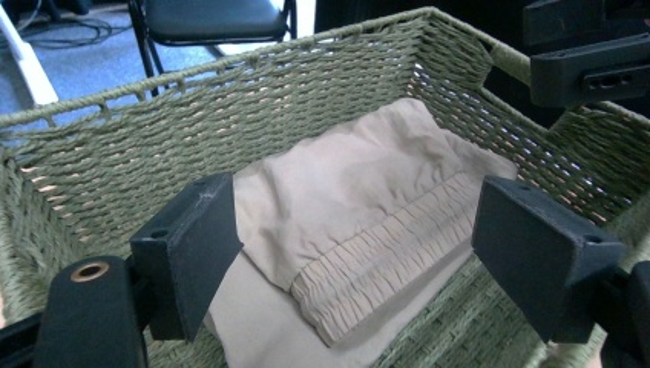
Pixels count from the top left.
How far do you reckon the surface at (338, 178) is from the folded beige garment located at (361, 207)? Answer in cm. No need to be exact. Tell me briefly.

~4 centimeters

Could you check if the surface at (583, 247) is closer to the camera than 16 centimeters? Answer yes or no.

yes

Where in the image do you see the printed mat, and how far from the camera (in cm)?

I don't see the printed mat anywhere in the frame.

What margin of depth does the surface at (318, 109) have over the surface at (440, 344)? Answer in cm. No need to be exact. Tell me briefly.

Roughly 9 centimeters farther from the camera.

